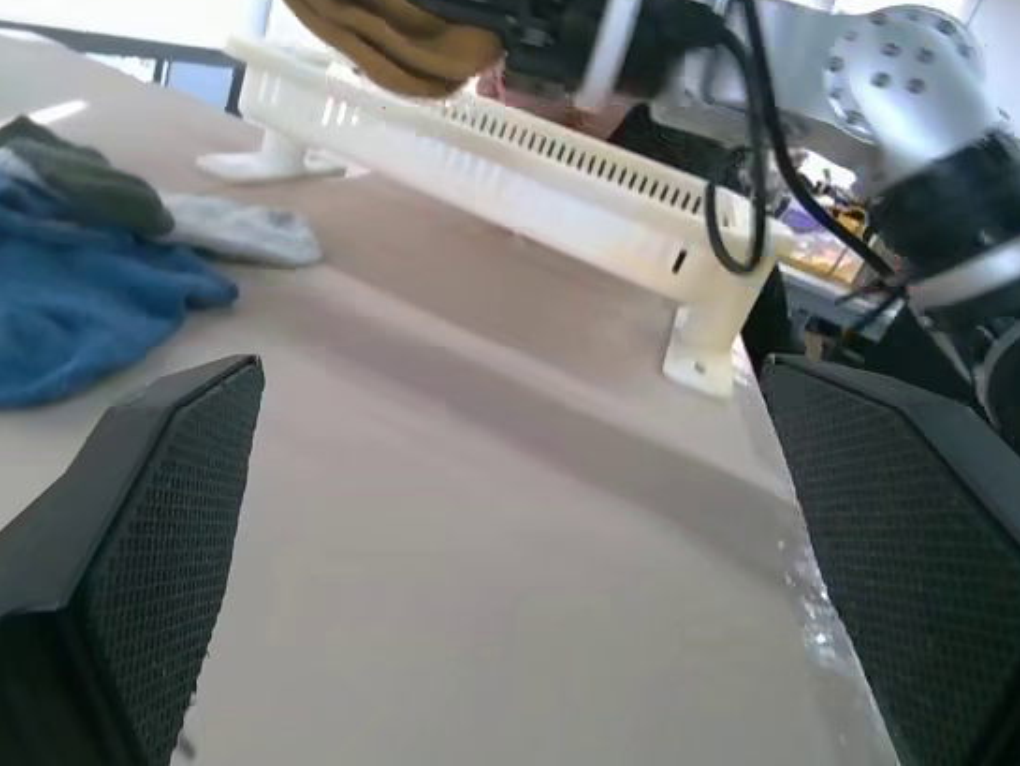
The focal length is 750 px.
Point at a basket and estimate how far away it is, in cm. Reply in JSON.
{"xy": [571, 193], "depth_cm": 40.6}
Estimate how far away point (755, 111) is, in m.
0.293
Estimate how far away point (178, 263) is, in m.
0.352
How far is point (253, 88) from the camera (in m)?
0.467
